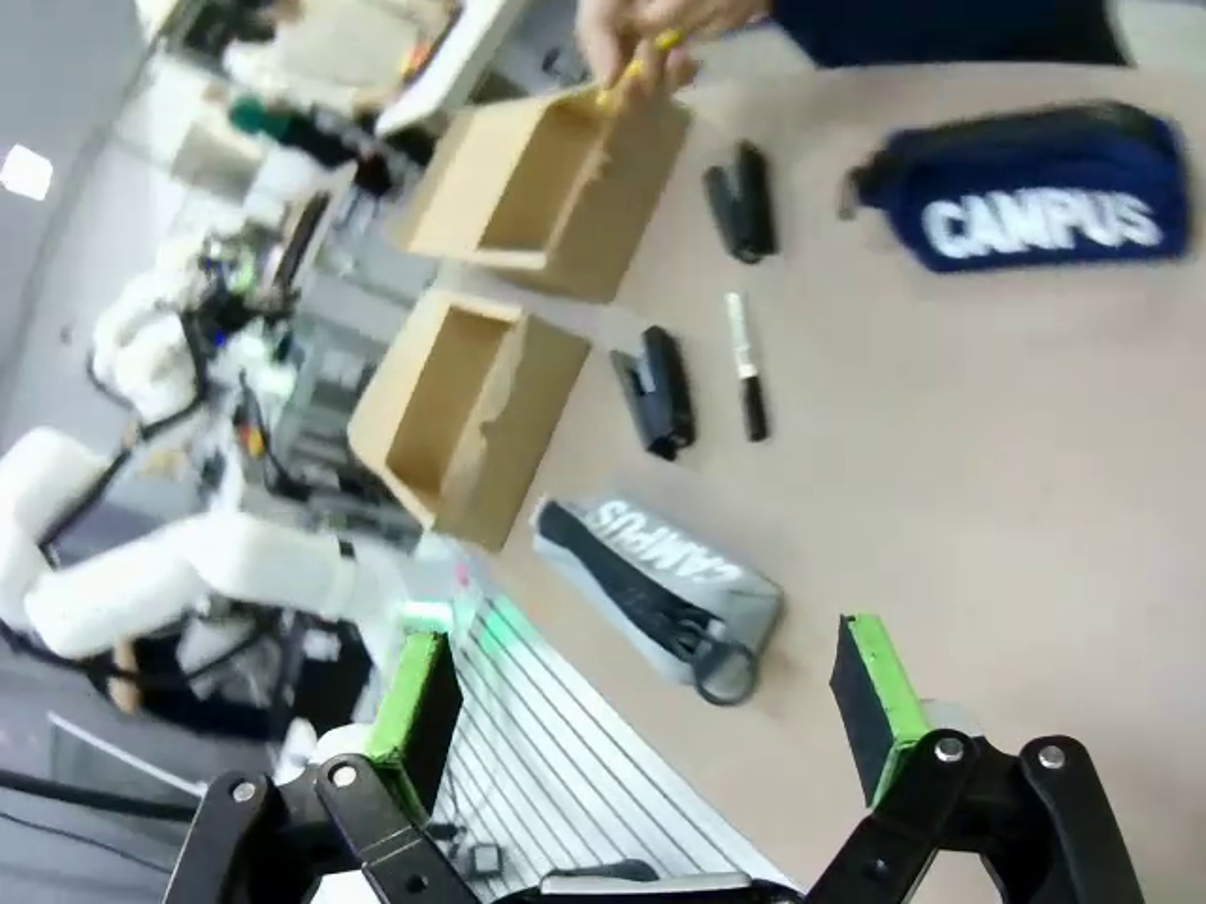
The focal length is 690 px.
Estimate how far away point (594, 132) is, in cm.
81.8
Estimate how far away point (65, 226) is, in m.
4.209
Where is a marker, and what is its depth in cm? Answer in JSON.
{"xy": [735, 302], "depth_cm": 55.4}
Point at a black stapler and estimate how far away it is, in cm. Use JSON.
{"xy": [651, 381], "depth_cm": 56.8}
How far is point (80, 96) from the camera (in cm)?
353.4
